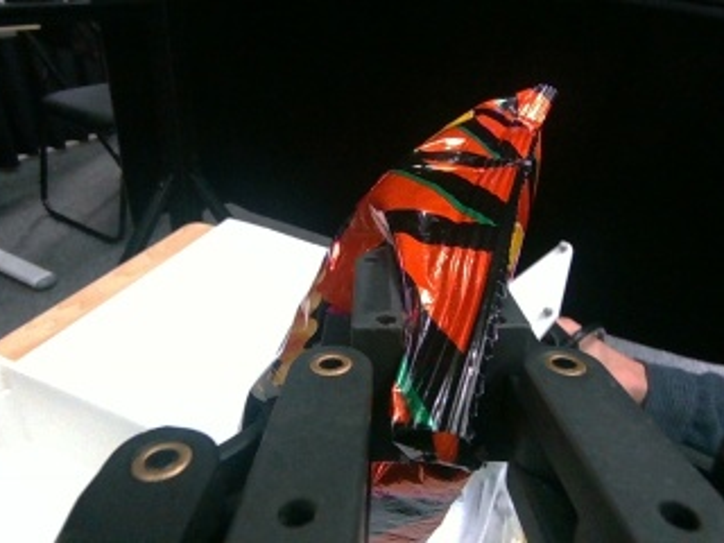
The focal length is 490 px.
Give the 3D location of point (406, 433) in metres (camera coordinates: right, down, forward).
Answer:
(0.007, 0.025, 0.076)

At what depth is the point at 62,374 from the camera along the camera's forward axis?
452 mm

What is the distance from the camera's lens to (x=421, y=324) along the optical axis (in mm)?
83

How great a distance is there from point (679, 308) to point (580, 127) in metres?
0.536

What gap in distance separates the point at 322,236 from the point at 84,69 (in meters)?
1.572

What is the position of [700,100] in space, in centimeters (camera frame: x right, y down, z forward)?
(72.4, -36.6, 102.5)

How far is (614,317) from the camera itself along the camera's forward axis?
4.341 ft

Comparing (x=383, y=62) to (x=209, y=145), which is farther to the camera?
(x=209, y=145)

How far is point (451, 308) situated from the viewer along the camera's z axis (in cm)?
8.4

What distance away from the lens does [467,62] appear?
118.0 cm

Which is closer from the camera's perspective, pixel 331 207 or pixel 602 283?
pixel 602 283

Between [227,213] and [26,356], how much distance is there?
3.995ft

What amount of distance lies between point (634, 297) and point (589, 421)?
139.6cm

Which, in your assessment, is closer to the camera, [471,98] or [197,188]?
[471,98]

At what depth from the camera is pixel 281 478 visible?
2.07 inches

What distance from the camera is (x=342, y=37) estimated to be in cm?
126.5

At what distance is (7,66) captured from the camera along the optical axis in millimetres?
1991

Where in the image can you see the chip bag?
(449, 252)
